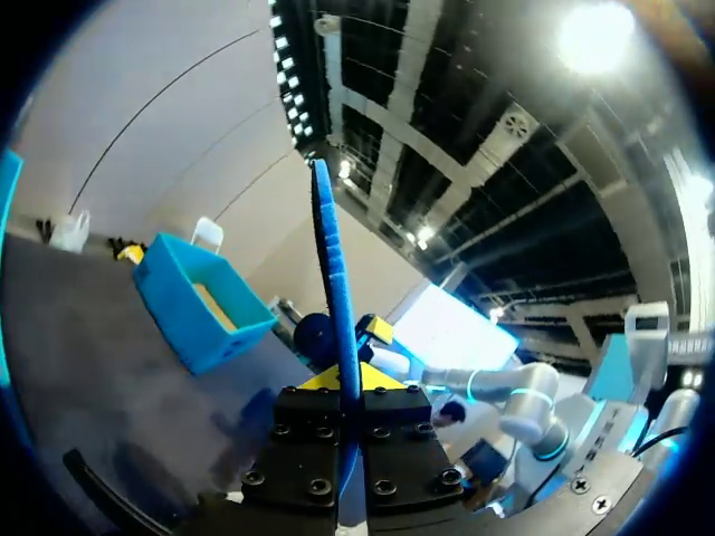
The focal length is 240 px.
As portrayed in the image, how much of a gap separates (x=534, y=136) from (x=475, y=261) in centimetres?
394.4

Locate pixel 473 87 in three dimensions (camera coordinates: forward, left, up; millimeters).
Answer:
(2567, -1904, 3007)

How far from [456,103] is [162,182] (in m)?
4.339

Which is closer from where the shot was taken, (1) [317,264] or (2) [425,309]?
(2) [425,309]

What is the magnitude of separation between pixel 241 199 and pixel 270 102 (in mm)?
1115

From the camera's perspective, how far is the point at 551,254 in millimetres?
3678

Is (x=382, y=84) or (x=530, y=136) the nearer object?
(x=530, y=136)

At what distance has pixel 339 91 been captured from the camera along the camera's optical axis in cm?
441.5

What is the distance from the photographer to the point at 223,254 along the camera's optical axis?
94.69 inches

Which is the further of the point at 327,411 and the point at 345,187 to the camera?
the point at 345,187

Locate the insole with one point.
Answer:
(332, 258)

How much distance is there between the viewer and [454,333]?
1859 mm

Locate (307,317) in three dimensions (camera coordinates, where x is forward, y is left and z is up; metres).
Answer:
(0.329, 0.068, -0.063)

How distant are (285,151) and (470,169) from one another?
354.4cm

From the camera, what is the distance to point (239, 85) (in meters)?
1.131

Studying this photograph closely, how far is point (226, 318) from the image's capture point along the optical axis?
0.717 m

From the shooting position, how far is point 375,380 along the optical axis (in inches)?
3.47

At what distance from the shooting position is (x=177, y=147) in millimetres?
1146
